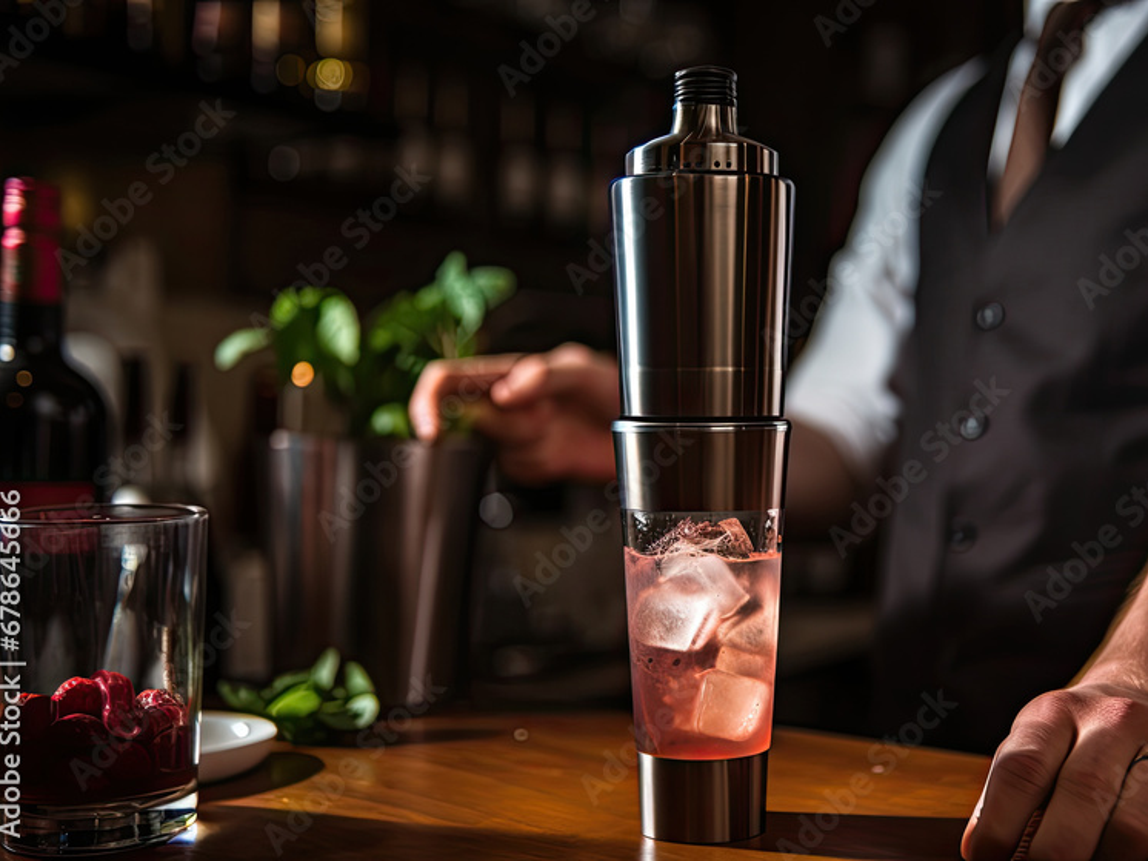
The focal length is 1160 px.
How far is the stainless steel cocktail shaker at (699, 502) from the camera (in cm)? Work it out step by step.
Opposite edges: (699, 67), (699, 844)
Physical size: about 38.9 cm
Size in pixels = 844 - 67 = 777 px
Depth = focal length * physical size / size in pixels = 1160 * 38.9 / 777 = 58.1 cm
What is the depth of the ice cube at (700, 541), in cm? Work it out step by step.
Opposite edges: (647, 548), (754, 548)
Physical size: about 5.4 cm
Size in pixels = 754 - 647 = 107 px
Depth = focal length * physical size / size in pixels = 1160 * 5.4 / 107 = 58.5 cm
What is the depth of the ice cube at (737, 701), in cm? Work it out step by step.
Opposite edges: (697, 697), (769, 711)
Physical size: about 3.7 cm
Size in pixels = sqrt((769 - 697)^2 + (711 - 697)^2) = 73 px
Depth = focal length * physical size / size in pixels = 1160 * 3.7 / 73 = 58.8 cm
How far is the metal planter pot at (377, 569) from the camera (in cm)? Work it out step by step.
Opposite edges: (385, 438), (385, 710)
Physical size: about 20.8 cm
Size in pixels = 710 - 438 = 272 px
Depth = focal length * physical size / size in pixels = 1160 * 20.8 / 272 = 88.7 cm
